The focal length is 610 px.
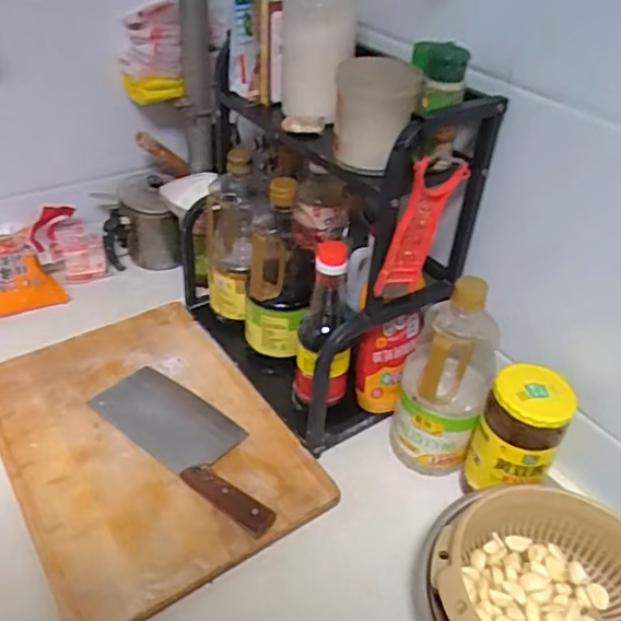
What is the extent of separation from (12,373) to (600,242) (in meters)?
0.76

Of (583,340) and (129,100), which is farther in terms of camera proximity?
(129,100)

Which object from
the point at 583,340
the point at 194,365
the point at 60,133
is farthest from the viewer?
the point at 60,133

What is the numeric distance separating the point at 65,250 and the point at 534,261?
736mm

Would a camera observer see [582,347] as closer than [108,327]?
Yes

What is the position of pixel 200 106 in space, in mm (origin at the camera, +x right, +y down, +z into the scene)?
(-175, -325, 978)

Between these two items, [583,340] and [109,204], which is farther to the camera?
[109,204]

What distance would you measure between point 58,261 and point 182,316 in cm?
24.8

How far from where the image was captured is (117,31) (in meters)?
0.94

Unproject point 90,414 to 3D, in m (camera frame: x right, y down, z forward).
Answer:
(-0.282, 0.134, 0.786)

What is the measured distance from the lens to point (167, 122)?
105.7 cm

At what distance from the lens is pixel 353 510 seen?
2.395ft

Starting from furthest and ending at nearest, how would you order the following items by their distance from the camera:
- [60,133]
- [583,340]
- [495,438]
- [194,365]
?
[60,133], [194,365], [583,340], [495,438]

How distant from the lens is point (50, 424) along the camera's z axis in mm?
771

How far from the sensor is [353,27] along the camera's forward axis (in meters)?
0.69

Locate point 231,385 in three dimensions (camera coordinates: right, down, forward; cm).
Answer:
(-10.9, 10.3, 84.1)

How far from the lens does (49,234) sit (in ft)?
3.27

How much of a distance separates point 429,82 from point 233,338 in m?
0.50

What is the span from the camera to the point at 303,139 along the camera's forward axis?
703 millimetres

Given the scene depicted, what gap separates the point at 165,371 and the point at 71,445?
164 mm

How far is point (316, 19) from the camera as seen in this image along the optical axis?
25.66 inches

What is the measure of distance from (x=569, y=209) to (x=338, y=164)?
25.4cm

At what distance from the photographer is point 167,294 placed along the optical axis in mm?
1058
